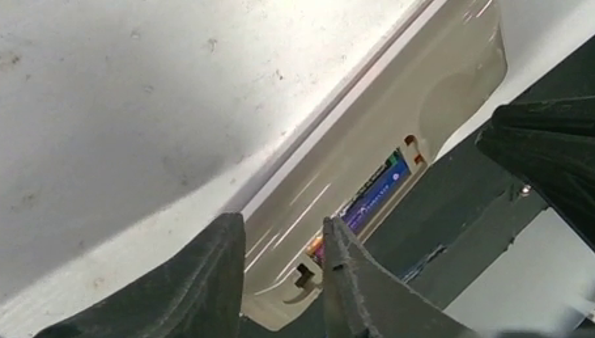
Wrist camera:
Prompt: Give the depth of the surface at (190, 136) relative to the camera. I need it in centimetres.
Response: It's about 15.1 cm away.

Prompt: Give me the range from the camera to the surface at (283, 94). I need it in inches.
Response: It's roughly 6.5 in from the lens.

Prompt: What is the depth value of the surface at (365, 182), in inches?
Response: It's roughly 7.1 in from the lens.

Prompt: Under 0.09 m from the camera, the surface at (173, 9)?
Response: no

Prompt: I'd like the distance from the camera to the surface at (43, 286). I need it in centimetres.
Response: It's about 14.5 cm away.

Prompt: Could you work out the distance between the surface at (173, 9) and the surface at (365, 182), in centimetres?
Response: It's about 8.2 cm.

